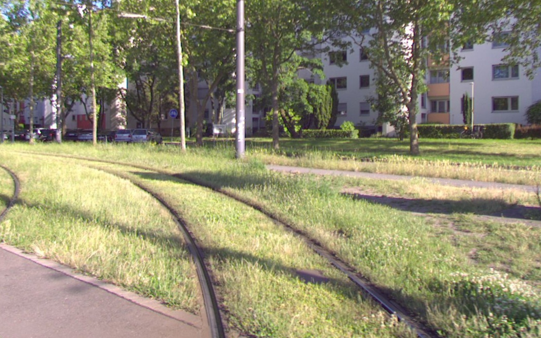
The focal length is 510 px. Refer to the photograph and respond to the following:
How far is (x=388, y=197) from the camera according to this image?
30.4 ft

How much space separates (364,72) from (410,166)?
39.4 meters

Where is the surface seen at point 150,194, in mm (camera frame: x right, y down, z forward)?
(-2344, 468, 9927)

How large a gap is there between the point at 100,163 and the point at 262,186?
8795 millimetres

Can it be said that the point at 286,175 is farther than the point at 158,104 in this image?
No

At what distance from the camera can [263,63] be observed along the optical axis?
35871 mm

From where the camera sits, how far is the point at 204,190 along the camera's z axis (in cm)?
1026

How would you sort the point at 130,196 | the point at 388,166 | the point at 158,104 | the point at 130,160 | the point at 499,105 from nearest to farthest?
the point at 130,196 < the point at 388,166 < the point at 130,160 < the point at 499,105 < the point at 158,104

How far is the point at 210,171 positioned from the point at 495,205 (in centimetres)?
755

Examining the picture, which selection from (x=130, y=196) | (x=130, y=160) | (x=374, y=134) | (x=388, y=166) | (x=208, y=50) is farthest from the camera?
(x=374, y=134)

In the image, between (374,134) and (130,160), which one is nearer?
(130,160)

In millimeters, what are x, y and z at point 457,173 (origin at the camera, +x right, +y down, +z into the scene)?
(4746, 113, 13077)

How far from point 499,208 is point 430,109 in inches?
1682

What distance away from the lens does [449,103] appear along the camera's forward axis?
51250 millimetres

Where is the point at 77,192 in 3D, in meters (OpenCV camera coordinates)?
(-3.62, 0.43, 9.51)

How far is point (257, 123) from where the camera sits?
2420 inches

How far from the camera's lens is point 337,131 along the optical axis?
48.9 m

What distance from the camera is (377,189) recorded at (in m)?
10.8

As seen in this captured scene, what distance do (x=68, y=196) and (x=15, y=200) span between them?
3.73ft

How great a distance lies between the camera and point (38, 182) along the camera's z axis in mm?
11160

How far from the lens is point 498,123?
3974cm

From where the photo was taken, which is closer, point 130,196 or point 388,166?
point 130,196

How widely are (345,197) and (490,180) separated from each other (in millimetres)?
4720
